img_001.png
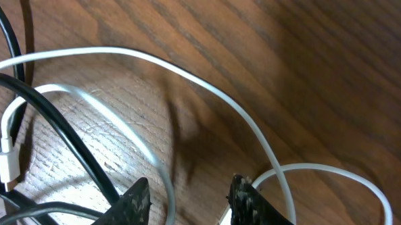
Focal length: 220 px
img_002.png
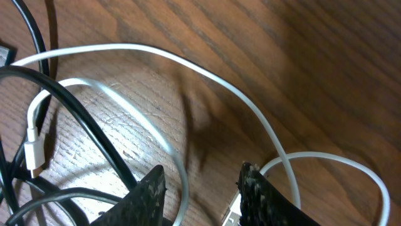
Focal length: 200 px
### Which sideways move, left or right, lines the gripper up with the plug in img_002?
Left

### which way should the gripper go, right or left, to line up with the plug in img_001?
Left

